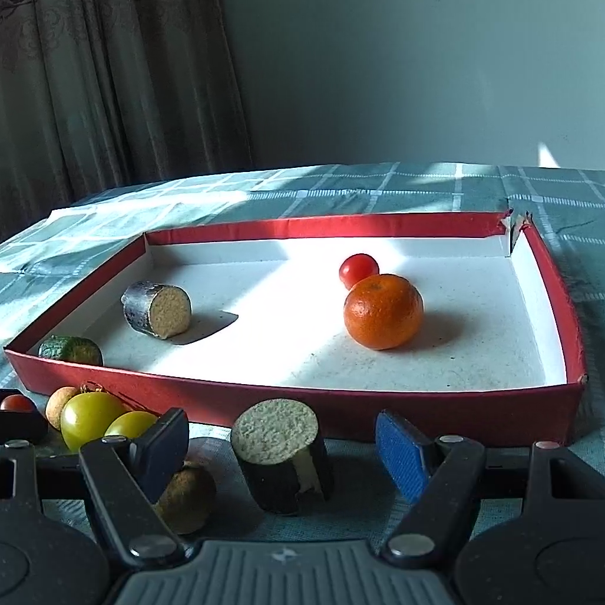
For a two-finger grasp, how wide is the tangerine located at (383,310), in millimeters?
Around 43 millimeters, I'd say.
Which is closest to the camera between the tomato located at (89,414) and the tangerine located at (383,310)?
The tomato, I think.
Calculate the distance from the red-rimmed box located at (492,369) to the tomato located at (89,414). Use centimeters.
I get 19.8 centimeters.
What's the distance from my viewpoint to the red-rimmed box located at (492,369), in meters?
Estimated at 0.205 meters.
